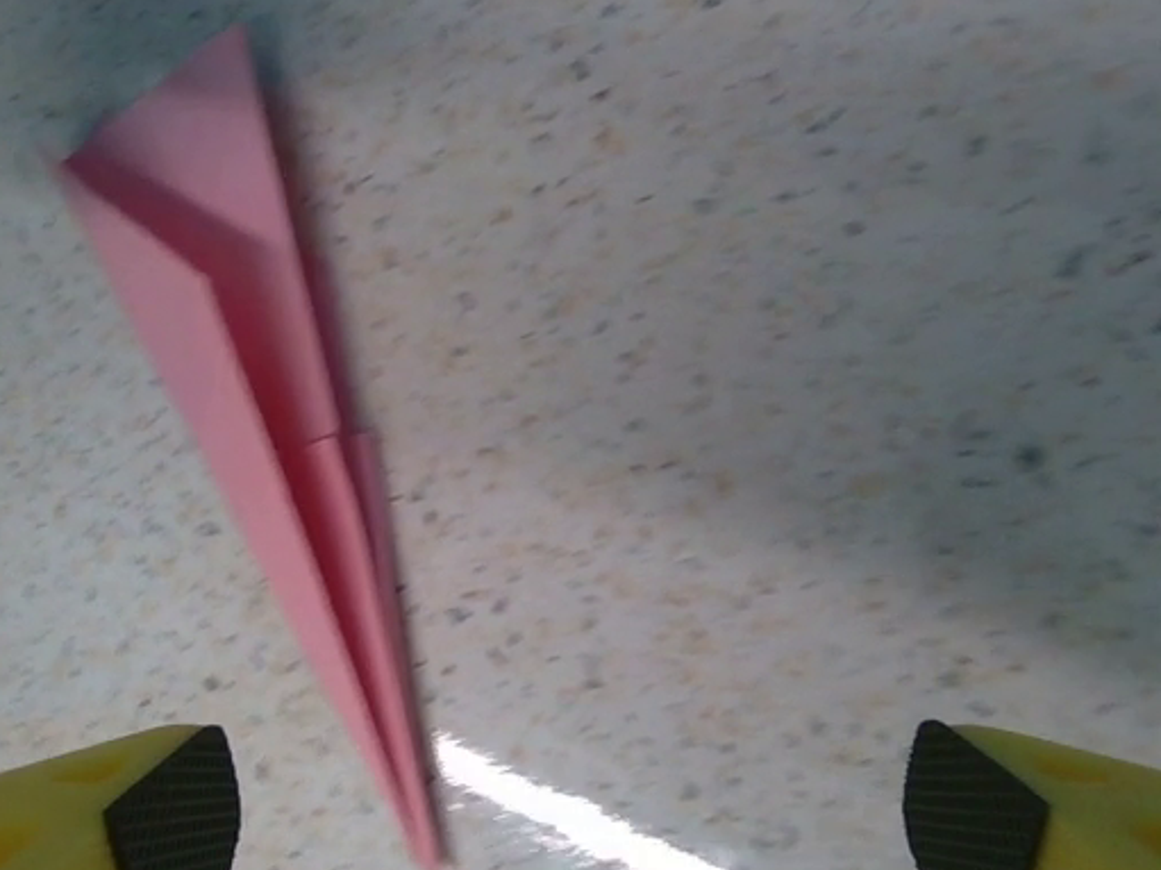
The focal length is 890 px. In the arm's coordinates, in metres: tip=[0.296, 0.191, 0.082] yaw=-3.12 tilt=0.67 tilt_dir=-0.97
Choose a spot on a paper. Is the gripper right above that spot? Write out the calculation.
Paper: at (176, 187)
Spot straight below the gripper: (734, 662)
Error right in the picture ≈ -0.136 m
Error up in the picture ≈ 0.108 m
Picture right, in the arm's axes = (cos(yaw), sin(yaw)) = (cos(-3.12), sin(-3.12)) = (-1.000, -0.022)
Picture up, in the arm's axes = (-sin(yaw), cos(yaw)) = (0.022, -1.000)
Move = error right * picture right + error up * picture up = -0.136 * (-1.000, -0.022) + 0.108 * (0.022, -1.000) = (0.138, -0.105) m
Target = tip + move = (0.296, 0.191) + (0.138, -0.105) = (0.434, 0.086) m
Distance to move = sqrt(0.138^2 + (-0.105)^2) = 0.173 m
Lined up (within 0.02 m)? 0.173 >= 0.02, so no
